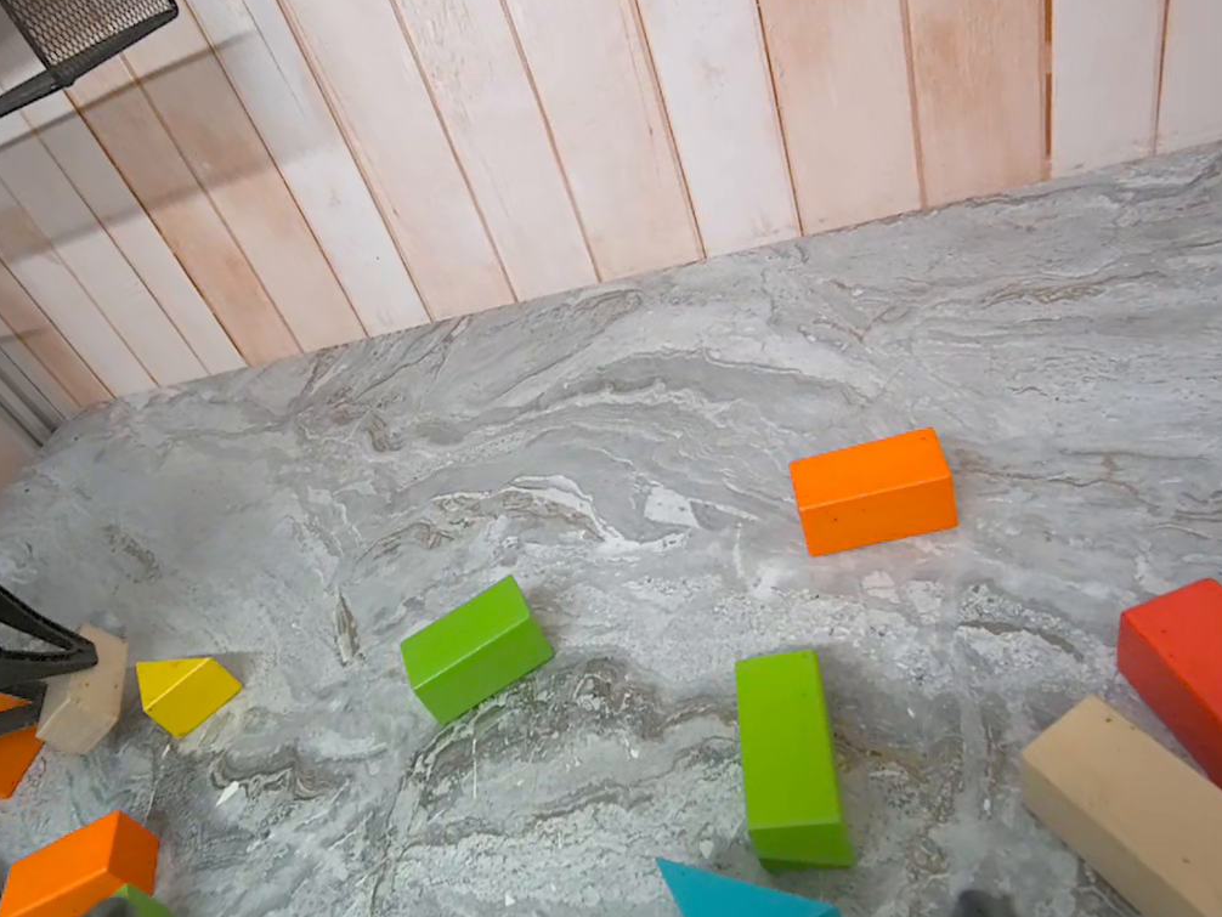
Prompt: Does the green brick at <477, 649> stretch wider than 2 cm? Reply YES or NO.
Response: YES

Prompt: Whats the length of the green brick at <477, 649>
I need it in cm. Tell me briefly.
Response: Probably 5.9 cm.

